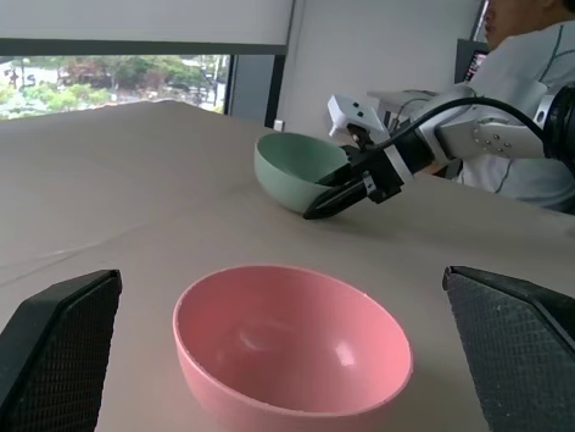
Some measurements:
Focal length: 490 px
Q1. Which one is closer up, the person or the pink bowl? Use a full sentence.
A1. In the comparison between the person and the pink bowl, the closer to the camera is the pink bowl.

Q2. Distance between the pink bowl and the person please
Use a full sentence.
A2. The distance separating the pink bowl and the person is roughly 93.8 cm.

Q3. Width of the pink bowl greater than 26 cm? Write 1 for yes and 0 for no.
A3. 0

